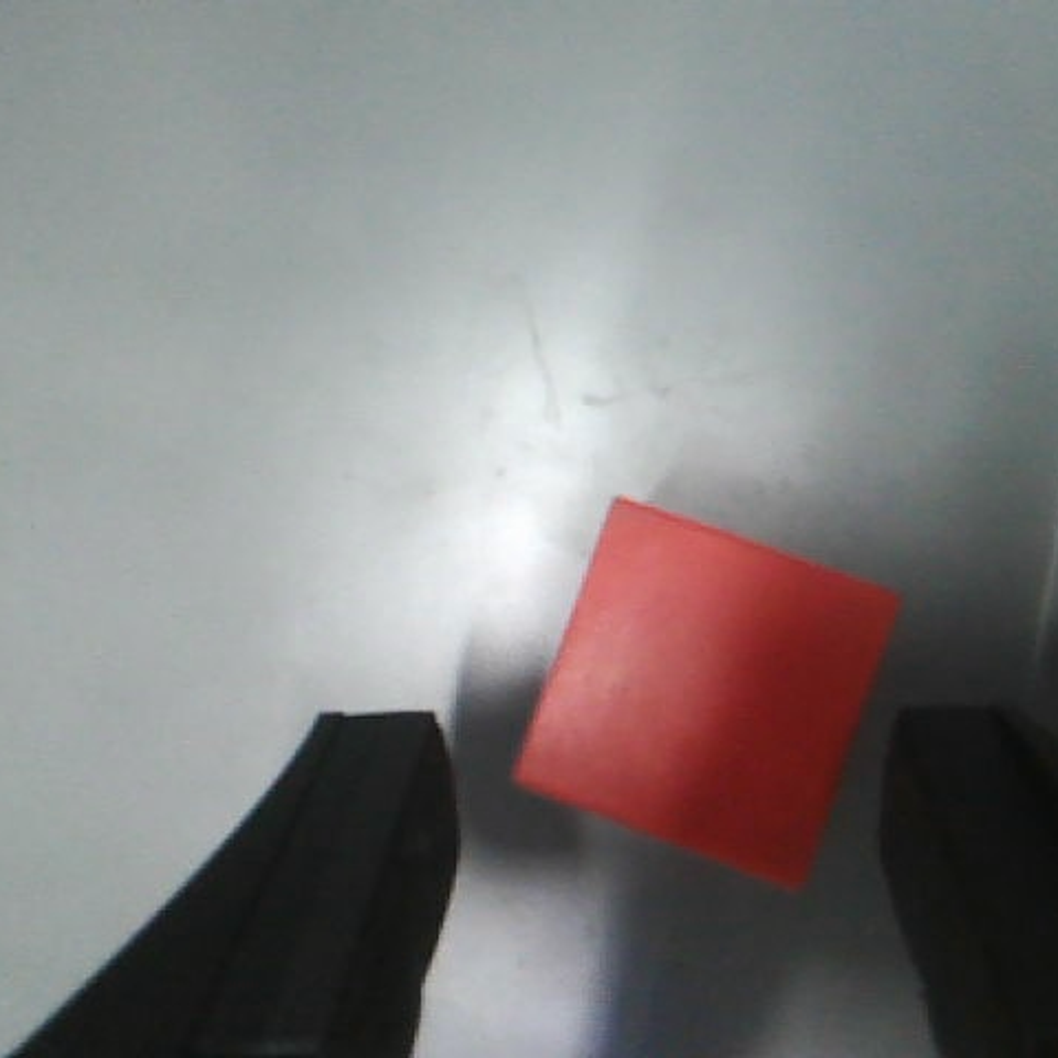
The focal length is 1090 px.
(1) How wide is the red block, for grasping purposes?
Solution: 1.4 inches
